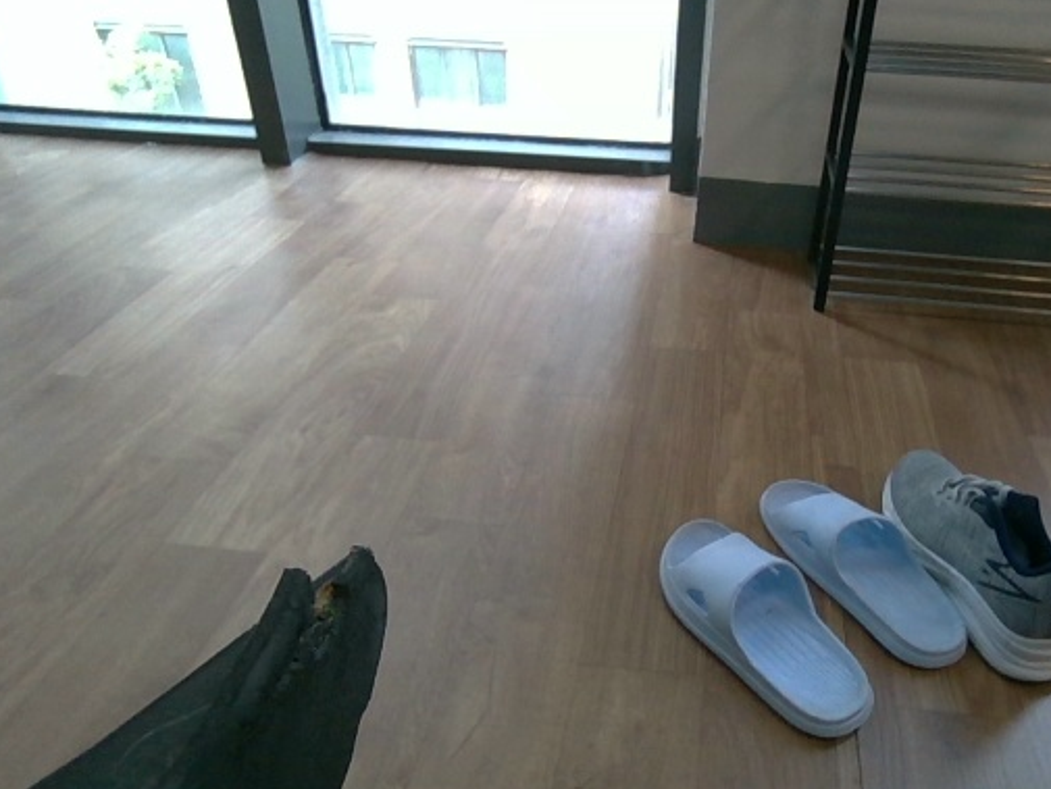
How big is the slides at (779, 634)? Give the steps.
Real span ≈ 22.7 cm
Endpoints: (672, 534), (867, 716)
Span in pixels = √((867 − 672)² + (716 − 534)²) = 267 px
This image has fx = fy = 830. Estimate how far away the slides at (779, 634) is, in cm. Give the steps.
Distance from the camera = focal length × real span ÷ span in pixels = 830 × 22.7 ÷ 267 = 70.6 cm
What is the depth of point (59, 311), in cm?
120.8
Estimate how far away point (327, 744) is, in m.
0.085
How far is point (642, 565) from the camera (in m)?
0.783
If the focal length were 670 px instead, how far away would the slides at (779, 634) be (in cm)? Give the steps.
Distance from the camera = focal length × real span ÷ span in pixels = 670 × 22.7 ÷ 267 = 57.0 cm
